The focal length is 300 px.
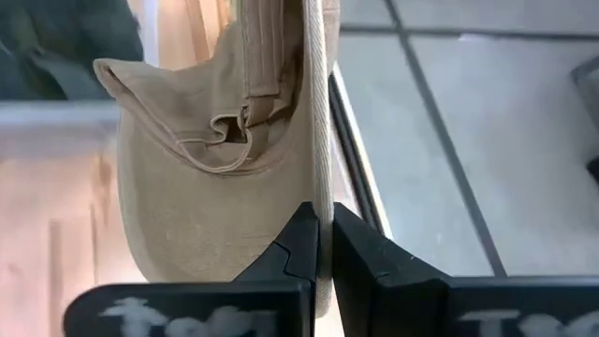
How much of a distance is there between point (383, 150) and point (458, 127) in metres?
0.54

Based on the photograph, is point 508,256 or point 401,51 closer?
point 508,256

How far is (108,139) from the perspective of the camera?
411 millimetres

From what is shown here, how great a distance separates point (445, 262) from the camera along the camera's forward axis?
1.39 meters

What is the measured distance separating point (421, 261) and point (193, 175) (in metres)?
0.16

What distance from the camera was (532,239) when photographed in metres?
1.57

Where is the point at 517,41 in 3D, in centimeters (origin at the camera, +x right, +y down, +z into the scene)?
(159.0, -91.8, 219.8)

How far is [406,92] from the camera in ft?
5.64

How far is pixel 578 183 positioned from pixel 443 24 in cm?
128.9

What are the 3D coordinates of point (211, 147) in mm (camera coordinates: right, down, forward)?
(-55, -13, 195)

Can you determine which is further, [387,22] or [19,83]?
[387,22]

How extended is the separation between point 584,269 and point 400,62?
4.865 ft

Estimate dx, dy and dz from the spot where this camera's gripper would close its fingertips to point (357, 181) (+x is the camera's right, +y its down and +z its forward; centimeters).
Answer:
(8.2, 0.2, 36.8)

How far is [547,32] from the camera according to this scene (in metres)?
2.36

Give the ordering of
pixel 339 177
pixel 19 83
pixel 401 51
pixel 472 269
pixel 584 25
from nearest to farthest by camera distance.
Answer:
pixel 19 83
pixel 339 177
pixel 472 269
pixel 401 51
pixel 584 25

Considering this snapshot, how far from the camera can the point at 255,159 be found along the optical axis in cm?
17.7

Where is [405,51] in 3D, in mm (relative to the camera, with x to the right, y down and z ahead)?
(651, -711, 1848)

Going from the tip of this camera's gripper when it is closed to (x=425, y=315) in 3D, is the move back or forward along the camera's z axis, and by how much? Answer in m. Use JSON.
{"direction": "back", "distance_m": 0.068}

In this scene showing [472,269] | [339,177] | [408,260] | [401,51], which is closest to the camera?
[408,260]

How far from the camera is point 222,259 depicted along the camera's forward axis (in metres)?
0.17

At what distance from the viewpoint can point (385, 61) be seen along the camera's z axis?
1768 millimetres

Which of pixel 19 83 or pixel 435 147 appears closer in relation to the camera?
pixel 19 83

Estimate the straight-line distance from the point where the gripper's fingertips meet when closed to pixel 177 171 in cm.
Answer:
12.5

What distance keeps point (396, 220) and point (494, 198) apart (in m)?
0.63

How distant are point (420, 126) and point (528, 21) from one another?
159.9cm

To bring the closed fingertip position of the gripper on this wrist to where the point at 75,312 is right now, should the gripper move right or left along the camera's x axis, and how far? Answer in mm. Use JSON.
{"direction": "left", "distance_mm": 36}

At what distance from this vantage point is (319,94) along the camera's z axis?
10.4 centimetres
